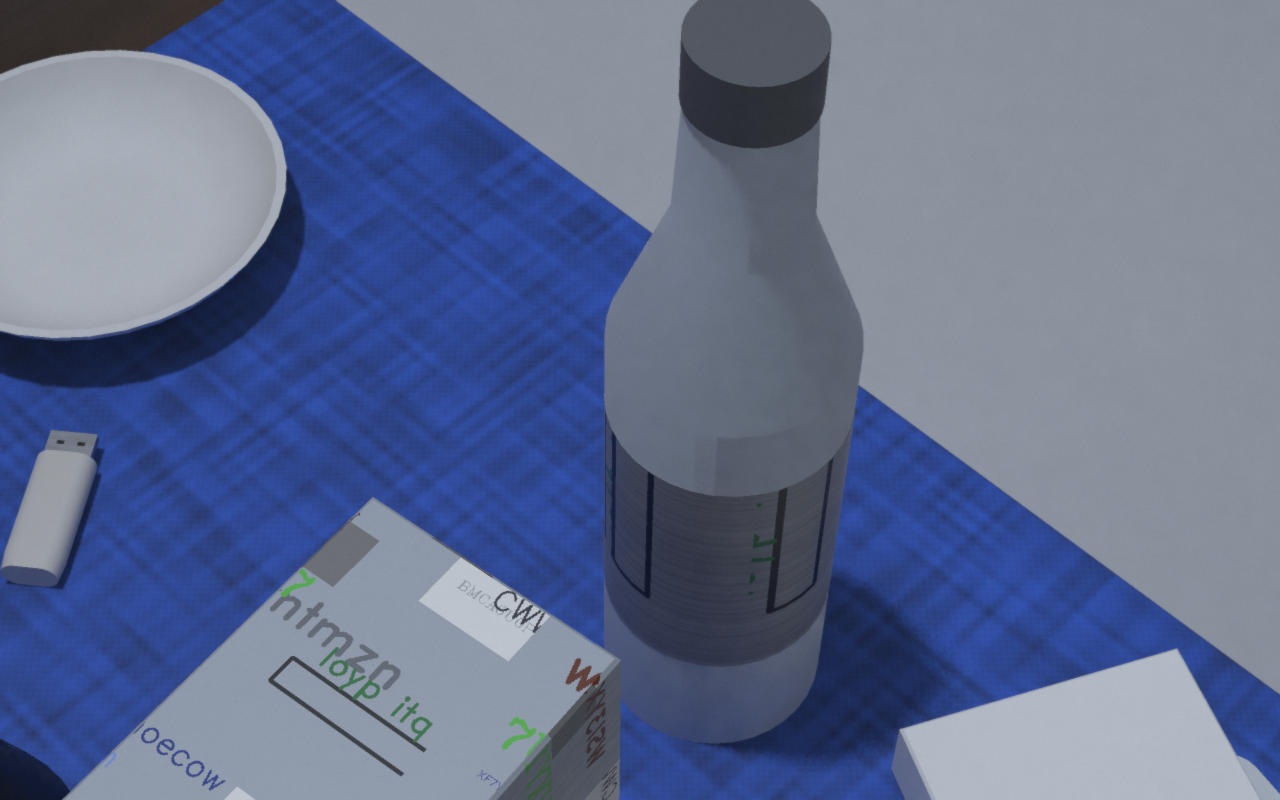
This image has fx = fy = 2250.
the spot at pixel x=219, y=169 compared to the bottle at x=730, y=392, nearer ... the bottle at x=730, y=392
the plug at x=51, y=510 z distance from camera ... 25.3 inches
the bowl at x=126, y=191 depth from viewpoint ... 28.7 inches
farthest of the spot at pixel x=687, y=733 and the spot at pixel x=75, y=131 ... the spot at pixel x=75, y=131
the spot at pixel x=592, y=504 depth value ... 26.0 inches
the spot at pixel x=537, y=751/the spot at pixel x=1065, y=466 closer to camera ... the spot at pixel x=537, y=751
